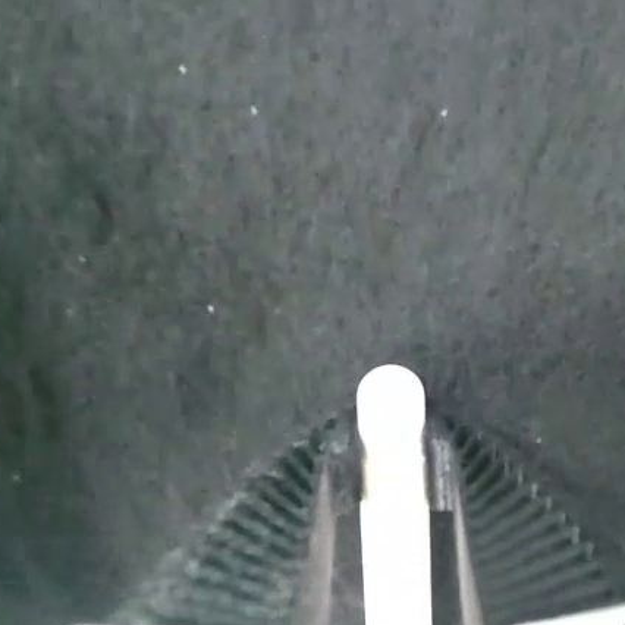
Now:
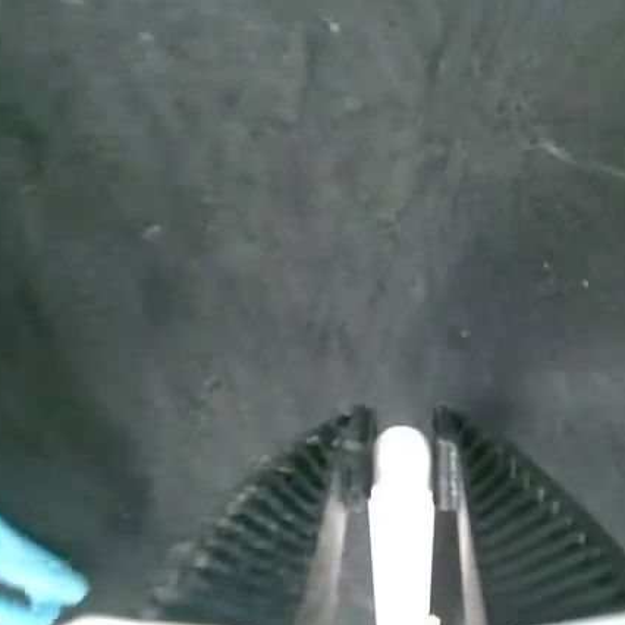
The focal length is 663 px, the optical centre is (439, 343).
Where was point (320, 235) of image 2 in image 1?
[396, 323]
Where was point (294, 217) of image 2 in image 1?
[371, 302]
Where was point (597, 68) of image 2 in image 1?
out of view
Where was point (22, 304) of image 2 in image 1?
[41, 388]
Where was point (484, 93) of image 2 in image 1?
[583, 185]
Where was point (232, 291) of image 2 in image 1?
[288, 382]
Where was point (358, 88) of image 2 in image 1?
[459, 173]
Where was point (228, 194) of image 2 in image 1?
[305, 273]
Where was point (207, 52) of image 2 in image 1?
[312, 128]
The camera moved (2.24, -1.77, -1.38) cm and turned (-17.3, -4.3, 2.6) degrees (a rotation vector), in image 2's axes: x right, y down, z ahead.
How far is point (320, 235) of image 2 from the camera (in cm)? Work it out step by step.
Same point in image 1: (396, 323)
Lens distortion: small
Corrected for the turn = (396, 323) rotated by (17.3, 4.3, -2.6) degrees = (440, 116)
Disparity in x = 440 - 320 = 120 px
Pixels from centre = 440 - 439 = 1 px
Depth = (focal length × move right - pixels from centre × move ahead) / disparity = (663 × 2.24 - 1 × (-1.38)) / 120 = (1485.12 - (-1.38)) / 120 = 1486.5 / 120 = 12.4 cm
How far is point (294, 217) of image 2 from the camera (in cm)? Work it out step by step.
Same point in image 1: (371, 302)
Lens distortion: small
Corrected for the turn = (371, 302) rotated by (17.3, 4.3, -2.6) degrees = (412, 94)
Disparity in y = 94 - 217 = -123 px
Pixels from centre = 94 - 343 = -249 px
Depth = (focal length × move down - pixels from centre × move ahead) / disparity = (663 × (-1.77) - (-249) × (-1.38)) / (-123) = (-1173.51 - 343.62) / (-123) = -1517.13 / (-123) = 12.3 cm
